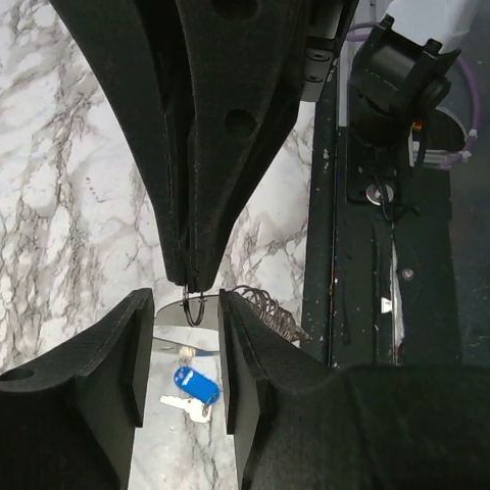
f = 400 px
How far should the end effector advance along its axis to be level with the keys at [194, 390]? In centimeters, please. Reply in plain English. The fingertips would draw level with the keys at [194, 390] after a forward move of 6.4 centimeters.
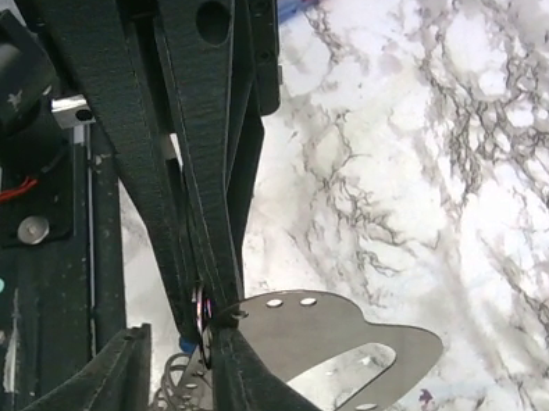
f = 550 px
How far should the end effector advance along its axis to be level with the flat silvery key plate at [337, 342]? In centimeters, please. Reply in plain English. The fingertips would draw level with the flat silvery key plate at [337, 342] after a forward move of 1.8 centimeters.
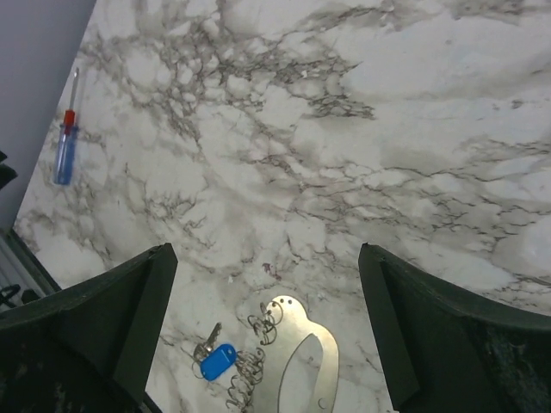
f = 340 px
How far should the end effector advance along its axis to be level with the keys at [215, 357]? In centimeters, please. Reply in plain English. The fingertips would draw level with the keys at [215, 357] after a forward move of 2.5 centimeters.
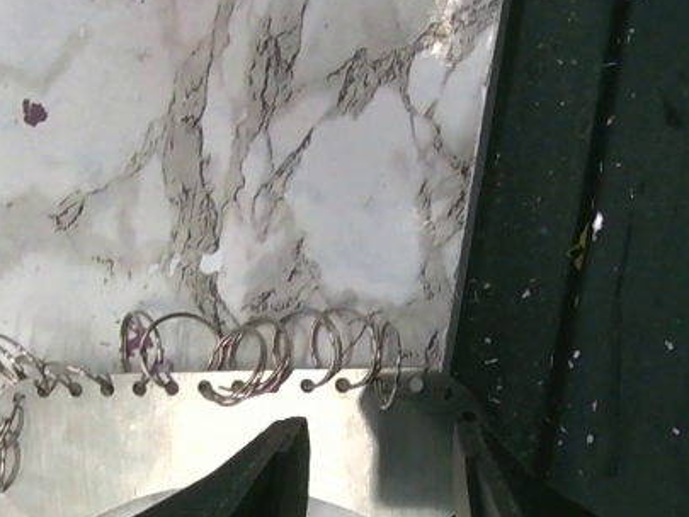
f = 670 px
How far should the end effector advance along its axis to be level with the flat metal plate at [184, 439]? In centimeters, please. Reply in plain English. The fingertips would draw level with the flat metal plate at [184, 439] after a forward move of 2.8 centimeters.
